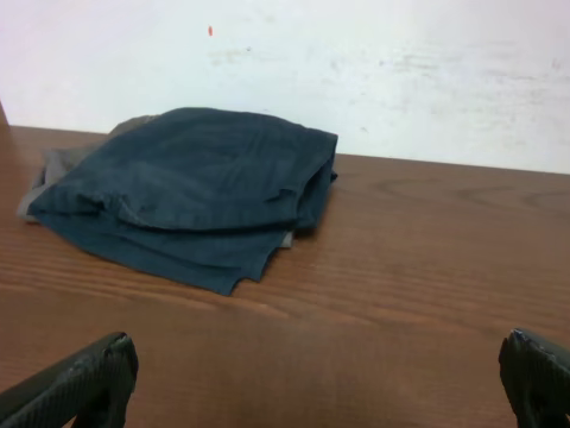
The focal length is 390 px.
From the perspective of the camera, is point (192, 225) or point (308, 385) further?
point (192, 225)

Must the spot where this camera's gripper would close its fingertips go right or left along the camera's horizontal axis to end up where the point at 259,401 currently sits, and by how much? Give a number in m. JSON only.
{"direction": "left", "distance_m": 0.024}

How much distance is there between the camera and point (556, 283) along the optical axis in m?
0.357

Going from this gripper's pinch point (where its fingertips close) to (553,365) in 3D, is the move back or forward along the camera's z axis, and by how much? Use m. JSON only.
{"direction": "back", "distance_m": 0.023}

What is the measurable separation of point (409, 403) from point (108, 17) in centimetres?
61.4

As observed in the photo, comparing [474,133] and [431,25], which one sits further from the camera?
[474,133]

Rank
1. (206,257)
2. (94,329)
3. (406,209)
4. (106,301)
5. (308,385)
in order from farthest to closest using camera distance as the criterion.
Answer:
(406,209) > (206,257) > (106,301) > (94,329) > (308,385)

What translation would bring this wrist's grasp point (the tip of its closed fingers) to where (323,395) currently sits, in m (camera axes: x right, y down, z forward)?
(0.019, 0.090, 0.167)

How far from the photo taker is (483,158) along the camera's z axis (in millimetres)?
579

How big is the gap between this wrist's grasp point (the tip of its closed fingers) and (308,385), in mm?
194

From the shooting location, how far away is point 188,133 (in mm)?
494

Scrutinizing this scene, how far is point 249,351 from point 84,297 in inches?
6.06

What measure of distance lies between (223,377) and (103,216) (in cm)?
20.9

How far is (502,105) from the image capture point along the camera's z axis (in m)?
0.533

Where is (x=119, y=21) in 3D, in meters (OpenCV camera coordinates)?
(-0.235, -0.273, 0.569)

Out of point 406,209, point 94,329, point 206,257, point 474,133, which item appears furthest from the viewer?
point 474,133

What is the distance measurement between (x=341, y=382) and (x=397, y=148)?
41.6 centimetres

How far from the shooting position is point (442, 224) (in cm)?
44.5

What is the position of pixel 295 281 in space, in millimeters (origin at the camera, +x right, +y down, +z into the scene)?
(10, 62, 359)

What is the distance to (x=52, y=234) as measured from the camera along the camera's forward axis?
41.7 cm

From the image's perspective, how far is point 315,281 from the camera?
359 millimetres

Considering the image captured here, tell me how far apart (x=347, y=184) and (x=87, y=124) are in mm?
446

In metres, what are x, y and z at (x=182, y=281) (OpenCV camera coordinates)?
(-0.091, 0.060, 0.353)

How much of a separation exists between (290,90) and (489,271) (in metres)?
0.374

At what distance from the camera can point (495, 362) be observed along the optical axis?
282mm

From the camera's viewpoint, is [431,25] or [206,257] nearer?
[206,257]

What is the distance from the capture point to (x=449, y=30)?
1.633ft
